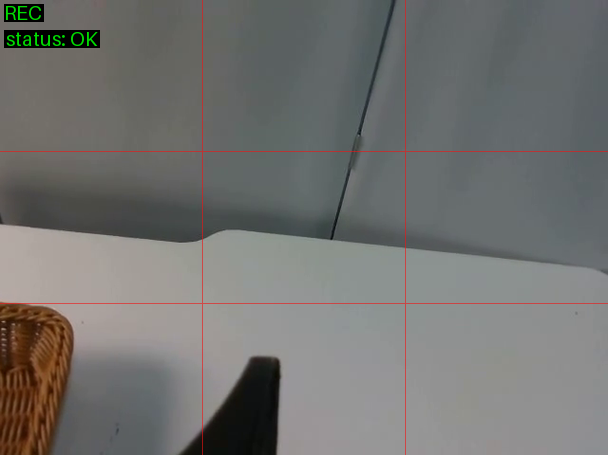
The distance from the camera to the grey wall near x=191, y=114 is 24.2 inches.
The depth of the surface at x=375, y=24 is 21.5 inches.
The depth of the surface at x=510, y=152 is 25.6 inches.
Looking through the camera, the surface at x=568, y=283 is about 28.0 inches away.
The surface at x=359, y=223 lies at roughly 28.7 inches from the camera.
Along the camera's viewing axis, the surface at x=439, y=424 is 21.6 inches out.
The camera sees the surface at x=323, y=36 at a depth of 21.8 inches.
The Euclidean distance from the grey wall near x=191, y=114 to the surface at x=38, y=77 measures 6.0 inches.
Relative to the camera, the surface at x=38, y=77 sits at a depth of 23.0 inches.
